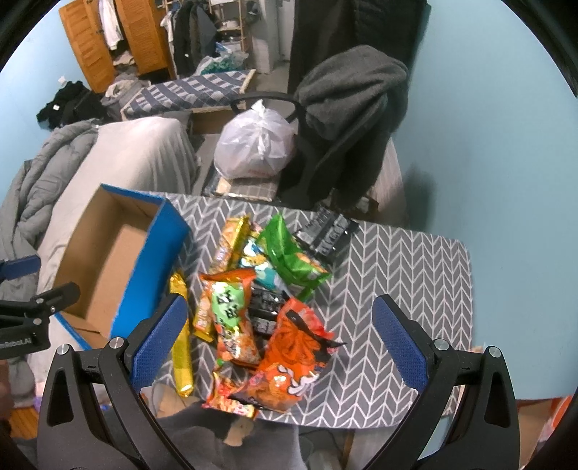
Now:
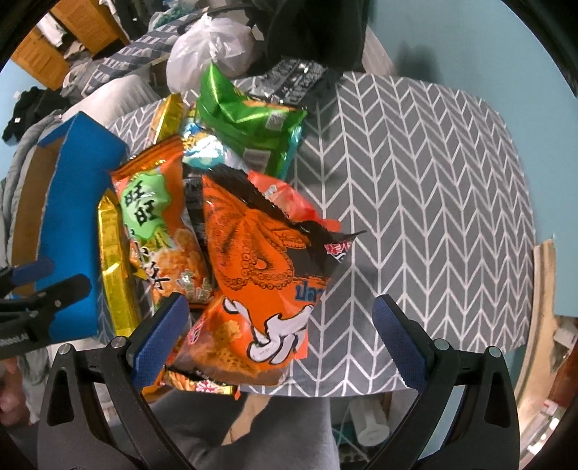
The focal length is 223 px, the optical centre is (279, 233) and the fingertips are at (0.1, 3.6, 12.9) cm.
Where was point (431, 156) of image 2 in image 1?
[399, 293]
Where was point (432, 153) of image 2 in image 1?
[401, 291]
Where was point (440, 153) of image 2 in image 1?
[406, 291]
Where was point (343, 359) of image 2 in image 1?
[321, 404]
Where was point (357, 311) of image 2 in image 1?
[333, 379]
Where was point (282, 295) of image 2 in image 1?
[308, 368]
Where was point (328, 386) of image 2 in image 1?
[310, 418]
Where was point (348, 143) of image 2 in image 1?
[349, 281]
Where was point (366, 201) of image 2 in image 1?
[351, 320]
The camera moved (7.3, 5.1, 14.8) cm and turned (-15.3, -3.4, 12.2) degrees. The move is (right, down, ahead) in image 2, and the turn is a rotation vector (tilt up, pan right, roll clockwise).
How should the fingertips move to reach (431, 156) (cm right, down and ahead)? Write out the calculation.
Same point in image 1: (399, 293)
Lens distortion: too large to triangulate
Depth: about 19.4 cm
Right of the camera: about 16.9 cm
Down from the camera: about -8.5 cm
Offset = (right, down, depth) - fingertips = (16.9, -8.5, 19.4) - (0.1, 3.6, 12.9) = (16.8, -12.1, 6.5) cm
Would closing now pinch that exact spot? no
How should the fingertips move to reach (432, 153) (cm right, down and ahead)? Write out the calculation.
Same point in image 1: (401, 291)
Lens distortion: too large to triangulate
Depth: about 19.4 cm
Right of the camera: about 17.1 cm
Down from the camera: about -8.9 cm
Offset = (right, down, depth) - fingertips = (17.1, -8.9, 19.4) - (0.1, 3.6, 12.9) = (17.0, -12.5, 6.5) cm
Would closing now pinch that exact spot? no
